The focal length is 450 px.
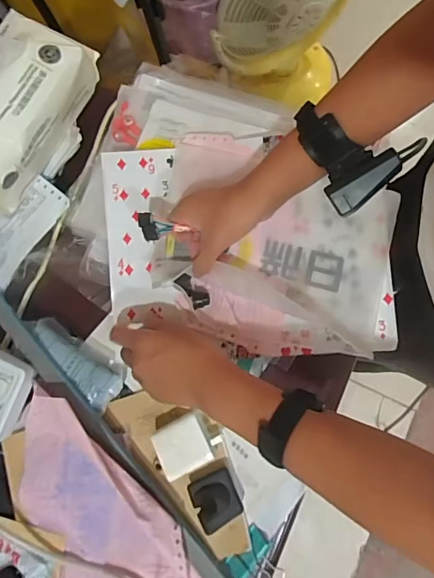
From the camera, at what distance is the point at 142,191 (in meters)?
0.515

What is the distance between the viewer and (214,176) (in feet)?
1.618

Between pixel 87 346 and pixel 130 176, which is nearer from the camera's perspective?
pixel 130 176

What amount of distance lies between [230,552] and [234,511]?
0.161 ft

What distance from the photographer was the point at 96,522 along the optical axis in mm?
548

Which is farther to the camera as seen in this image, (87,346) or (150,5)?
(150,5)

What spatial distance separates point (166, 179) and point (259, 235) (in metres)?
0.128

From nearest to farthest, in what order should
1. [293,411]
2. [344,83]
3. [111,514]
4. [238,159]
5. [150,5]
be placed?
1. [344,83]
2. [293,411]
3. [238,159]
4. [111,514]
5. [150,5]

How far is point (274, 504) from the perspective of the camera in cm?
53.3

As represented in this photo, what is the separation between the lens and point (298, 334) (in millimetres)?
495

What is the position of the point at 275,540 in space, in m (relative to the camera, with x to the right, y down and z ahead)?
(0.064, 0.264, 0.529)

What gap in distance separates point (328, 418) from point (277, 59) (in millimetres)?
1093

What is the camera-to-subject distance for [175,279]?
48.2cm

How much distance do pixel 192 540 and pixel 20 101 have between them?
20.01 inches

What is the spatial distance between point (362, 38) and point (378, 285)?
1.667 meters

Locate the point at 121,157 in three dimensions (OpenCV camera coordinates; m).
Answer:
(-0.111, -0.154, 0.507)

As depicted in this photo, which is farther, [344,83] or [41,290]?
[41,290]

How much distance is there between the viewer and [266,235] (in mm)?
489

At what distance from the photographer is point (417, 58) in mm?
309

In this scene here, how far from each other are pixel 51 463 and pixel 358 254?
419 millimetres

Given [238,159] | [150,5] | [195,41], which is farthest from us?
[195,41]

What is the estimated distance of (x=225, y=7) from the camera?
922 millimetres

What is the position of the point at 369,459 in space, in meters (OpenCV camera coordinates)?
(0.115, 0.125, 0.359)
